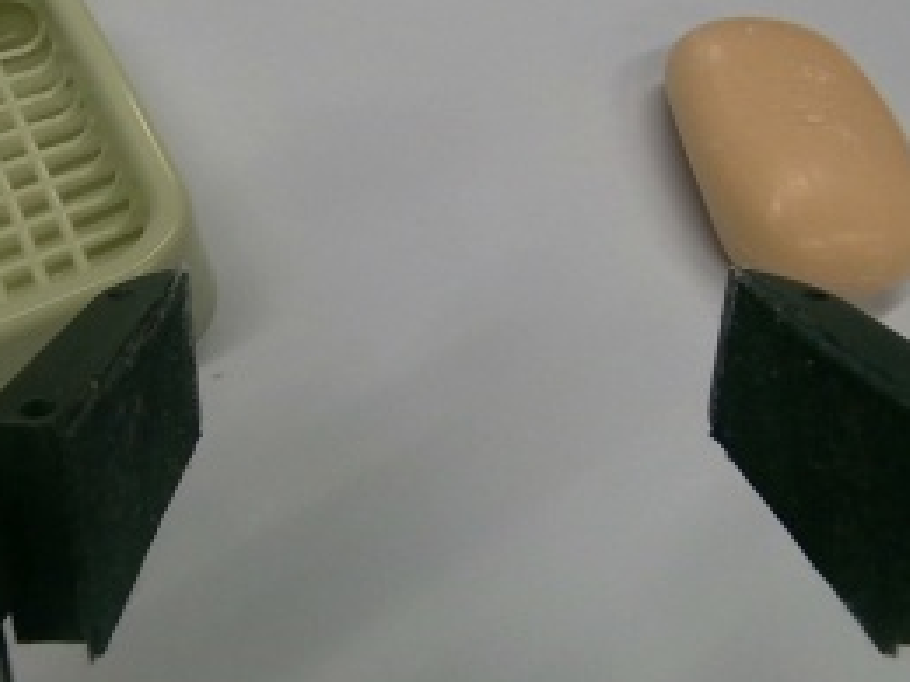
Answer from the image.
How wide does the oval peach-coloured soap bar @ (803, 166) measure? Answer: 2.1 inches
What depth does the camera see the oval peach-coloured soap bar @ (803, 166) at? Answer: 7.2 inches
